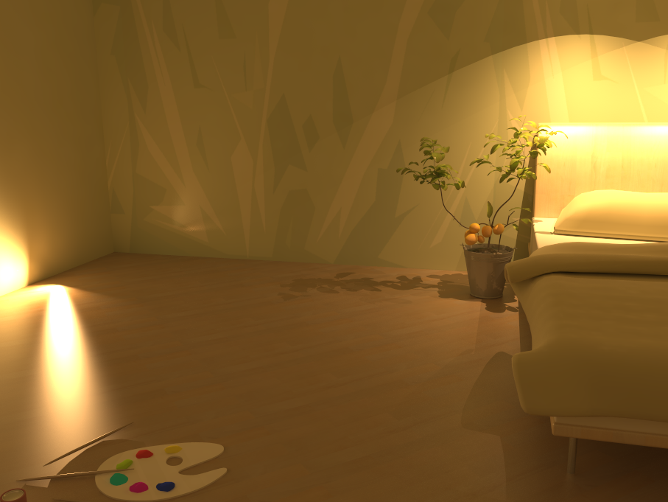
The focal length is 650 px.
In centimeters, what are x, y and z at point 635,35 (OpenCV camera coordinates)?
(161, -115, 351)

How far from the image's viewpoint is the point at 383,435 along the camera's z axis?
81.2 inches

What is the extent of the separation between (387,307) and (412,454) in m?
1.41

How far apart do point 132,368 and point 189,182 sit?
6.55ft

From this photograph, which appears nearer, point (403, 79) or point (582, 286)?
point (582, 286)

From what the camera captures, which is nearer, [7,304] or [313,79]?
[7,304]

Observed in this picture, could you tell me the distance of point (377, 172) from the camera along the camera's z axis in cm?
402

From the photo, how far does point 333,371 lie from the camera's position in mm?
2555

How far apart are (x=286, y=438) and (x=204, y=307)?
4.72 ft

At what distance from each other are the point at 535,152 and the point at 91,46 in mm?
2909

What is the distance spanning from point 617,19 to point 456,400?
2.40 metres

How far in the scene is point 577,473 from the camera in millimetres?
1848

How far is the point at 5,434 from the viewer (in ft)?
6.82

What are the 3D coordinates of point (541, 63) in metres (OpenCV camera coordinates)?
(1.16, -1.04, 3.66)

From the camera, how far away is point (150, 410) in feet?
7.35

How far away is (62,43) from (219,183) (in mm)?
1270

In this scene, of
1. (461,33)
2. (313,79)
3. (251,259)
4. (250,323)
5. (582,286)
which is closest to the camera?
(582,286)

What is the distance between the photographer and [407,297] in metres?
3.50

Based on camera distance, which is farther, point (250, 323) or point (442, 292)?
point (442, 292)

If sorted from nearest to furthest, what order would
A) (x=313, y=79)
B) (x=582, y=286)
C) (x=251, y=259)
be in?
(x=582, y=286) → (x=313, y=79) → (x=251, y=259)

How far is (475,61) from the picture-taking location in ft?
12.3

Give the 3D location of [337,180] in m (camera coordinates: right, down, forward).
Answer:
(0.02, -0.44, 4.10)

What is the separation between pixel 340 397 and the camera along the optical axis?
233 cm
